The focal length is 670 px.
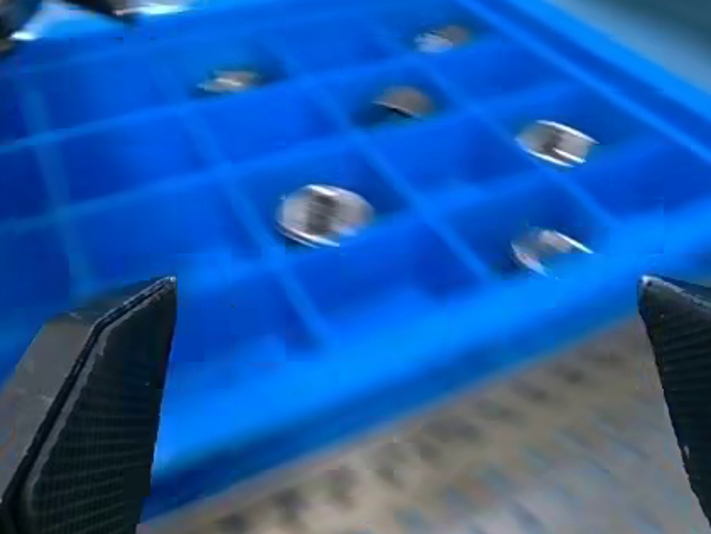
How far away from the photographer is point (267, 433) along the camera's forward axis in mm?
141

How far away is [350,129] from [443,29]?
113 mm

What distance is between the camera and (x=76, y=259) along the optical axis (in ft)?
0.673

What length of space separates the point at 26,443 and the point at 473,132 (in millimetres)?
236

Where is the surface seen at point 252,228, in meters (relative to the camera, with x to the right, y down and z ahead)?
(-0.034, -0.012, 0.215)

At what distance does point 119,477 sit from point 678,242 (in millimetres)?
166

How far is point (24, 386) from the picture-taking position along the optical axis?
6.7 cm

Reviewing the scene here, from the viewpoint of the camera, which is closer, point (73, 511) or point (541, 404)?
point (73, 511)

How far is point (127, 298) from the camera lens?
87 mm

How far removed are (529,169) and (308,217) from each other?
87mm

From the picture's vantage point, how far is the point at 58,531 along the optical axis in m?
0.062

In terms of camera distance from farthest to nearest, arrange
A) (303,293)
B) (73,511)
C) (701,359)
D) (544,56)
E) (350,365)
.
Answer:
(544,56) > (303,293) > (350,365) > (701,359) > (73,511)

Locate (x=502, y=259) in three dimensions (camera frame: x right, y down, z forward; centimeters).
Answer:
(5.0, -0.3, 23.2)

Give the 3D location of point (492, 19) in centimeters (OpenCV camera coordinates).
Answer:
(6.7, -12.2, 32.5)

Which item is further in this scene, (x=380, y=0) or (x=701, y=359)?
(x=380, y=0)

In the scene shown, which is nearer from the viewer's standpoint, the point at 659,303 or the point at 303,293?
the point at 659,303

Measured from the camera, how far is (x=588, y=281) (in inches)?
6.94

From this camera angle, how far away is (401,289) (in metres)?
0.225

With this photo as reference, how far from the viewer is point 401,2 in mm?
330

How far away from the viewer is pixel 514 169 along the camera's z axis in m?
0.257

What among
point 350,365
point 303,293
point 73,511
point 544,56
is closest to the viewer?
point 73,511

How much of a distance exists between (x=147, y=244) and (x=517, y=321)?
0.129m

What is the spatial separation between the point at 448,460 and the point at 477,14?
0.749 ft
